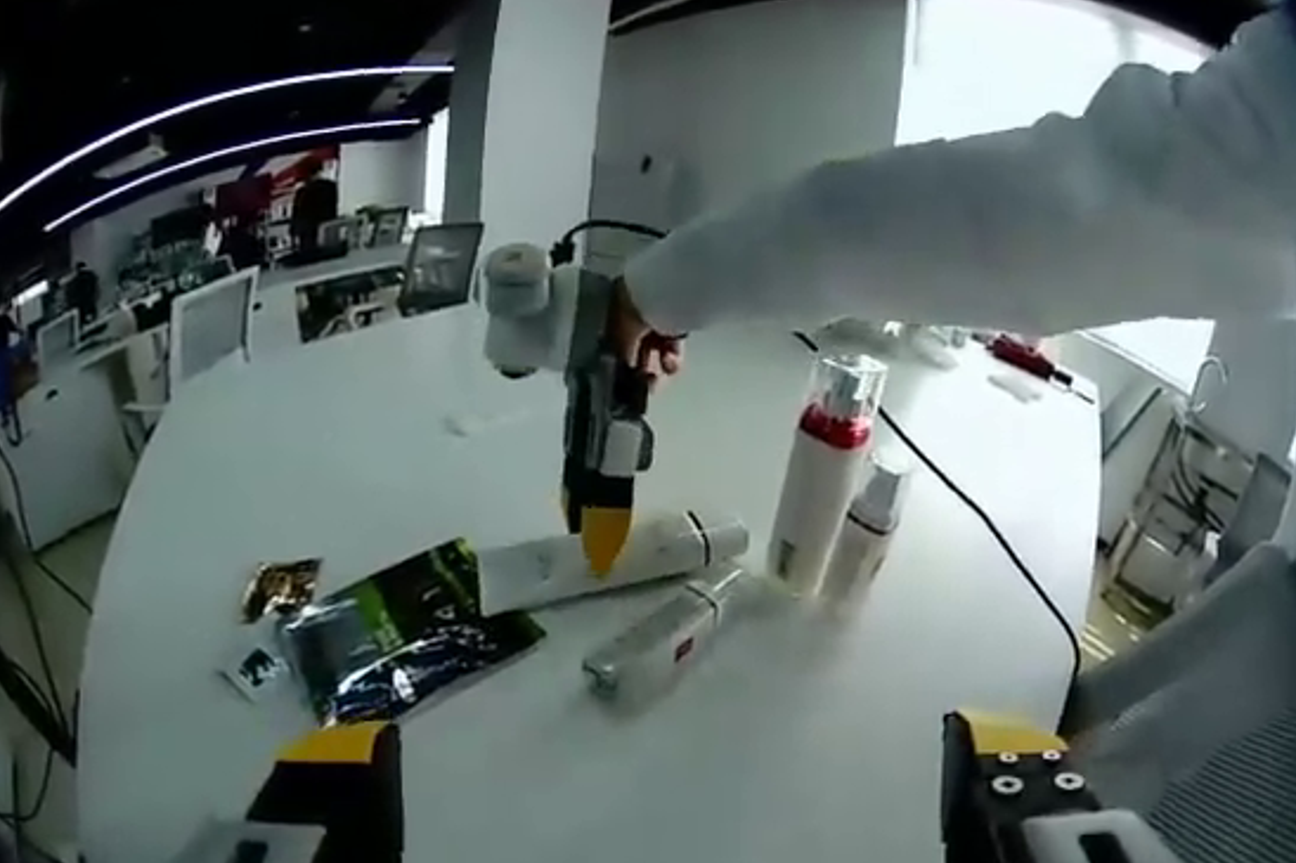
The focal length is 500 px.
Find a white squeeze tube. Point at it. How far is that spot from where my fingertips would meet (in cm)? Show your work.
Where the fingertips would meet: pixel (666, 687), depth ≈ 12.4 cm
White squeeze tube: pixel (826, 459), depth ≈ 28.1 cm
Ahead = object depth - fingertip depth = 28.1 - 12.4 = 15.7 cm
Right of the fingertips ≈ 9.0 cm
Down from the fingertips ≈ -7.1 cm
Total distance = sqrt(ahead^2 + right^2 + down^2) = sqrt(15.7^2 + 9.0^2 + (-7.1)^2) = 19.4 cm
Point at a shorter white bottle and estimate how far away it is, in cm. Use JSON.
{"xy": [873, 511], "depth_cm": 27.3}
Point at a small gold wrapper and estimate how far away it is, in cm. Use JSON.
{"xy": [280, 587], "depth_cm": 27.8}
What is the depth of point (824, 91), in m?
2.033
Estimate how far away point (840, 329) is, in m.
1.026
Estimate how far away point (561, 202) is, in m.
2.613
